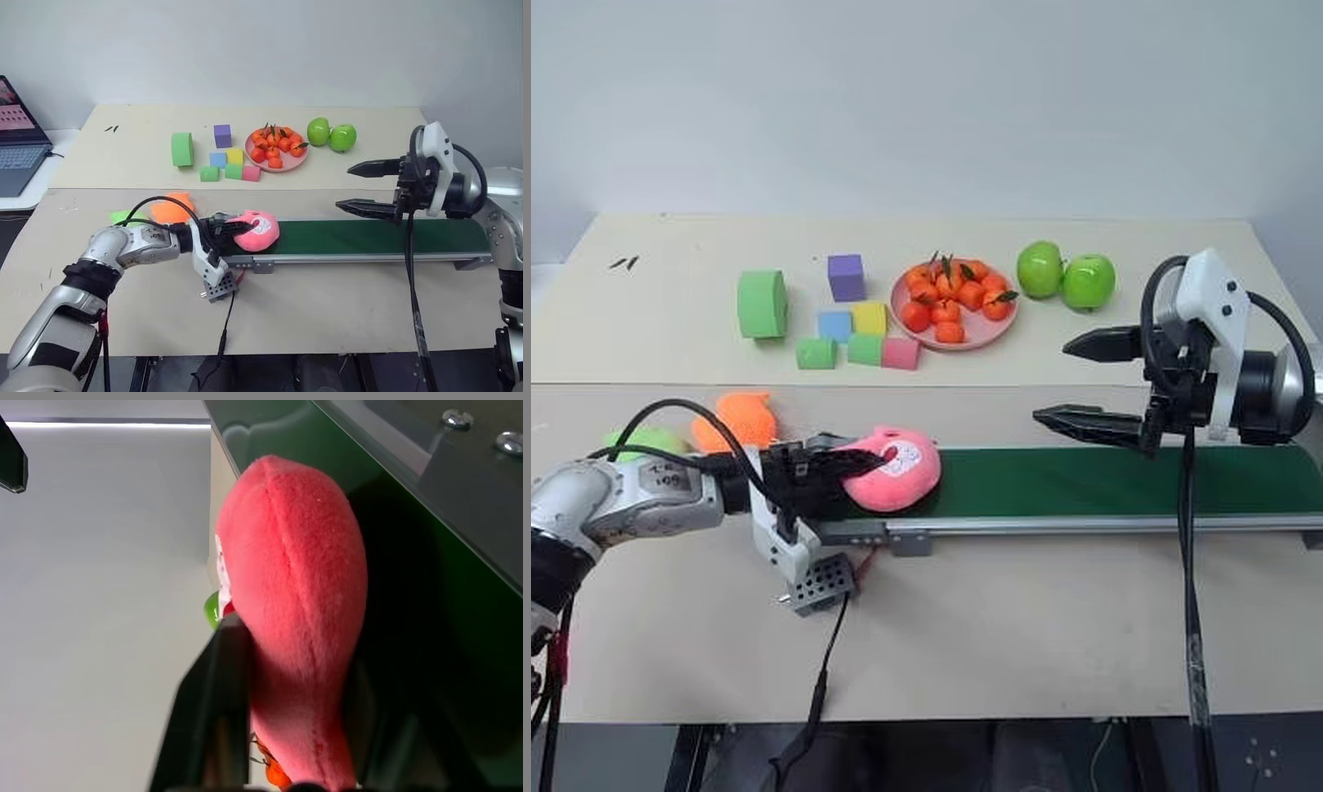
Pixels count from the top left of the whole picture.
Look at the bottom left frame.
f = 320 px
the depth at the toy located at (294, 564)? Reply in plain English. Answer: Somewhere near 6.5 centimeters.
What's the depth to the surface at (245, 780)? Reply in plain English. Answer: Roughly 6.7 centimeters from the viewpoint.
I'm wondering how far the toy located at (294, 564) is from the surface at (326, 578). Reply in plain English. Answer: Best guess: 0.7 centimeters.
